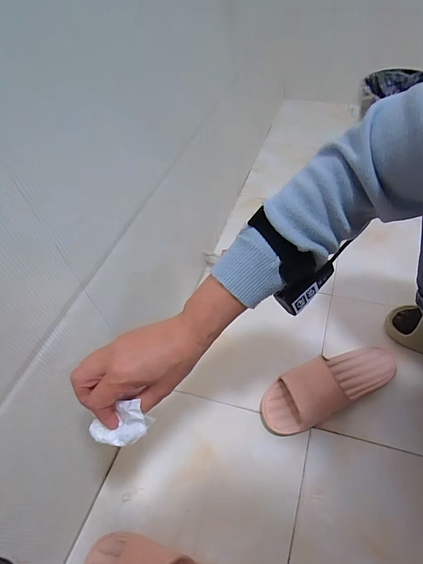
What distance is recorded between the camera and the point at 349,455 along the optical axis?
50.6 centimetres

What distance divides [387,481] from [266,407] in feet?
0.73

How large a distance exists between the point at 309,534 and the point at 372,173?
0.48 meters

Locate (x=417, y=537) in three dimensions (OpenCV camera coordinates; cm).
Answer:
(29.6, 36.9, 42.2)

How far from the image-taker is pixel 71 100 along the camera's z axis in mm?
546

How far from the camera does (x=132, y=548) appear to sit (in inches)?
17.43

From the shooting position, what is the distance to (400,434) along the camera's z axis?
1.695 feet

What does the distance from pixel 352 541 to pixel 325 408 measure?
18.5 cm

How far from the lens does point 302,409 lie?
0.52m

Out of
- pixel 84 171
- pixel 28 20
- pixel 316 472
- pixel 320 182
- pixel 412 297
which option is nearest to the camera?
pixel 320 182

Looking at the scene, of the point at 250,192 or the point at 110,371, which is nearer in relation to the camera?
the point at 110,371

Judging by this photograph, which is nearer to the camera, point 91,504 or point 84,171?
point 91,504

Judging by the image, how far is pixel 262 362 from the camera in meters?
0.68

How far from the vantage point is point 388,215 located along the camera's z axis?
0.30 meters

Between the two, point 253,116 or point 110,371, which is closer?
point 110,371

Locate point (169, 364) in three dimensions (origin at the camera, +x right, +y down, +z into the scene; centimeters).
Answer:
(-3.8, 8.0, 31.7)

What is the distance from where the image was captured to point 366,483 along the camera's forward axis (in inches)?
18.82

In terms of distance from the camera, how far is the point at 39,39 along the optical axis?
462mm

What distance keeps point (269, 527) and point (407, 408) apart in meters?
0.31

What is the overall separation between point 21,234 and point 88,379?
473mm

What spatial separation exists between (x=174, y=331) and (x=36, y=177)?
1.577ft

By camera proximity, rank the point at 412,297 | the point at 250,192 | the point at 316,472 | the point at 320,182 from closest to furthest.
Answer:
the point at 320,182
the point at 316,472
the point at 412,297
the point at 250,192

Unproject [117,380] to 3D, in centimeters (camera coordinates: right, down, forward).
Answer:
(-8.4, 9.2, 31.0)
